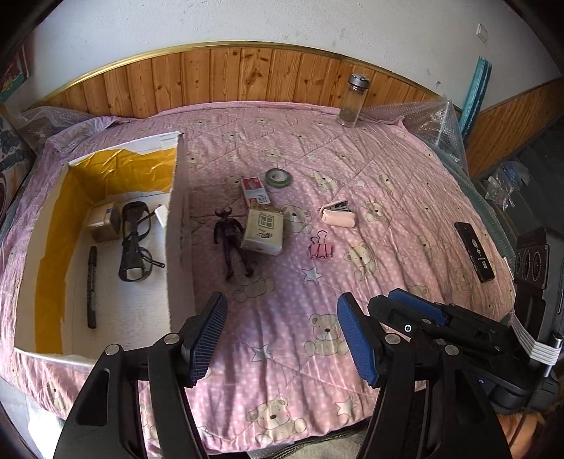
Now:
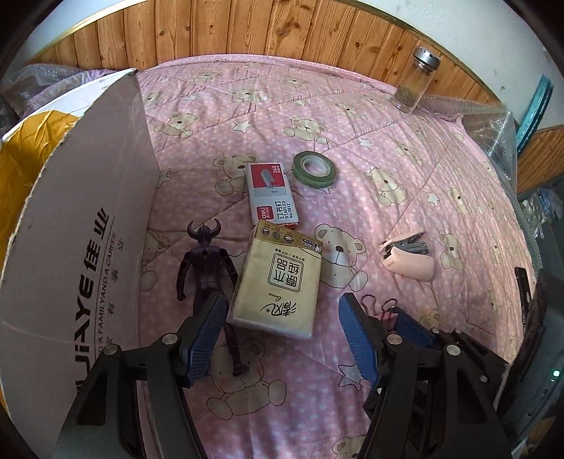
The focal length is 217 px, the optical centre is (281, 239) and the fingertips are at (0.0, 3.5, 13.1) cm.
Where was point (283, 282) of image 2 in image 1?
[265, 225]
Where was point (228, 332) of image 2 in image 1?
[241, 253]
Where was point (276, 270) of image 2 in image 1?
[261, 220]
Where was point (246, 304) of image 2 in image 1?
[249, 233]
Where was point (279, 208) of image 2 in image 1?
[260, 198]
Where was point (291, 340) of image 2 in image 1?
[273, 257]
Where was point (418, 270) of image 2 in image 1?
[344, 221]
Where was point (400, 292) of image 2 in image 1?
[334, 234]
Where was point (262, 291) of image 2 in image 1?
[256, 228]
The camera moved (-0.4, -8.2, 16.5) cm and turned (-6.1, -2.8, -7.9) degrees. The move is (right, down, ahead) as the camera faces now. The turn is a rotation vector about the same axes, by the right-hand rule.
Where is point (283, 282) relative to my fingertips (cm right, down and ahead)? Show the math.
In image 1: (265, 225)
Lens distortion: small
With the camera's turn undone = (265, 225) rotated by (6.1, 2.8, 7.9) degrees = (279, 200)
Parallax in y = 200 - 282 = -82 px
Pixels from centre = 200 - 239 = -39 px
Depth = (focal length * move down - pixels from centre * move ahead) / parallax = (217 * (-8.2) - (-39) * 16.5) / (-82) = (-1779.4 - (-643.5)) / (-82) = -1135.9 / (-82) = 13.9 cm
Right of the camera = (x - centre x) * depth / focal length = (283 - 281) * 13.9 / 217 = 0.1 cm
Down from the camera = (y - centre y) * depth / focal length = (282 - 239) * 13.9 / 217 = 2.8 cm
From the fingertips = (right, down, depth) - fingertips = (0.1, 2.8, 13.9) - (0.0, 3.5, 13.1) = (0.1, -0.7, 0.8) cm
Would closing now pinch that exact spot? maybe
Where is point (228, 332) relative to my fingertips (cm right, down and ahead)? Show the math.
In image 1: (241, 253)
Lens distortion: small
With the camera's turn undone = (241, 253) rotated by (6.1, 2.8, 7.9) degrees = (252, 225)
Parallax in y = 225 - 332 = -107 px
Pixels from centre = 225 - 239 = -14 px
Depth = (focal length * move down - pixels from centre * move ahead) / parallax = (217 * (-8.2) - (-14) * 16.5) / (-107) = (-1779.4 - (-231)) / (-107) = -1548.4 / (-107) = 14.5 cm
Right of the camera ≈ -3.9 cm
Down from the camera ≈ 6.7 cm
From the fingertips = (right, down, depth) - fingertips = (-3.9, 6.7, 14.5) - (0.0, 3.5, 13.1) = (-3.9, 3.2, 1.4) cm
Would closing now pinch that exact spot? no
